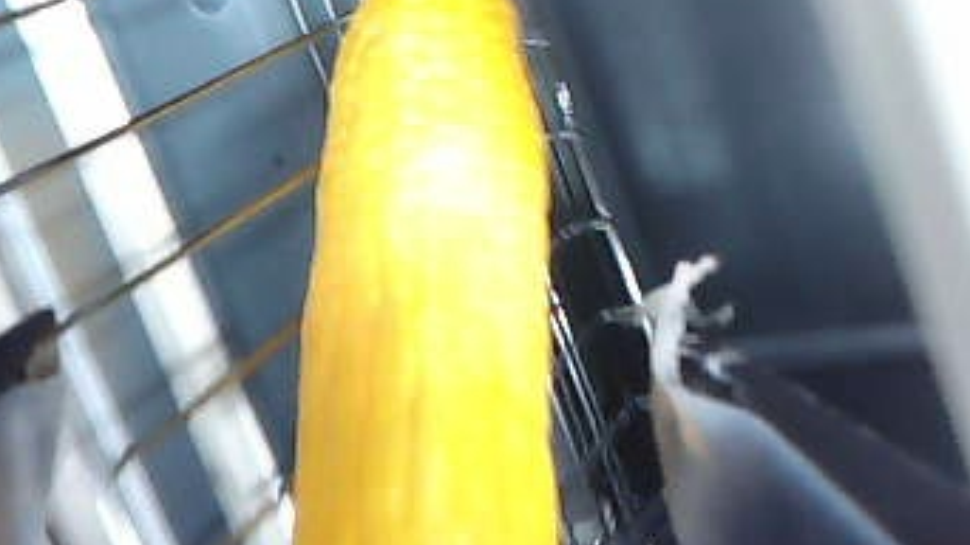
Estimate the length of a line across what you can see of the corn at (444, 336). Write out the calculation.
Physical size ≈ 2.3 cm
Opposite edges: (302, 336), (545, 336)
Apparent size = 545 - 302 = 243 px
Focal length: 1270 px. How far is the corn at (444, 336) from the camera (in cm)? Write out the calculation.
Distance from the camera = focal length × physical size / apparent size = 1270 × 2.3 / 243 = 12.0 cm
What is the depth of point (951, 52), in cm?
15.2
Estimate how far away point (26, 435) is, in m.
0.093
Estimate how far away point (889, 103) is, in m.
0.162
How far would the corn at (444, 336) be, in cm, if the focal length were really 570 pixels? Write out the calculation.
Distance from the camera = focal length × physical size / apparent size = 570 × 2.3 / 243 = 5.4 cm
